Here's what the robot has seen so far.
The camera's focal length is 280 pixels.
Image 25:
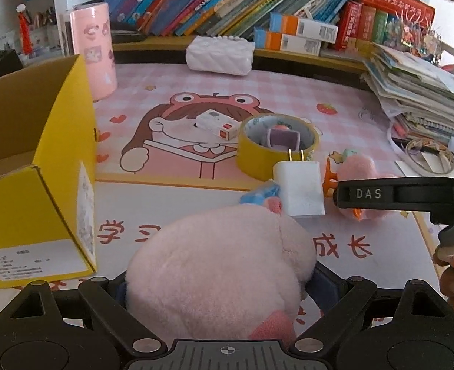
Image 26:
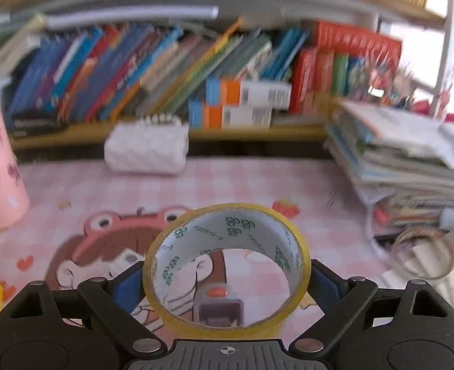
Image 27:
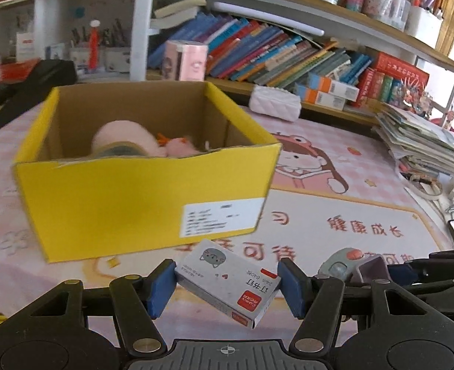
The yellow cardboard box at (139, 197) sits 22 centimetres from the camera.
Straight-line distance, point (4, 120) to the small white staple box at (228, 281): 65 centimetres.
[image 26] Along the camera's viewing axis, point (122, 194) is 37 centimetres out.
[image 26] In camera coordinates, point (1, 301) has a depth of 20 centimetres.
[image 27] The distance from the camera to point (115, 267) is 25 centimetres.
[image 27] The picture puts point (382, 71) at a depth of 72 centimetres.
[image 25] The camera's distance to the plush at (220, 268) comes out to 10 centimetres.
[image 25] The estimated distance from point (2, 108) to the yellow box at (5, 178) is 23 centimetres.
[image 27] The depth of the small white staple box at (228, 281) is 13 centimetres.
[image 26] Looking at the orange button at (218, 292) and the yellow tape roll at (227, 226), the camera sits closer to the yellow tape roll.
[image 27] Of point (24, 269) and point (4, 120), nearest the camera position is point (24, 269).
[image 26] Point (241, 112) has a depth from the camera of 47 centimetres.
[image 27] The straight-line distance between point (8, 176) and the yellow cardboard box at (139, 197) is 28 centimetres.
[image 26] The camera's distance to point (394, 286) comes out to 24 centimetres.
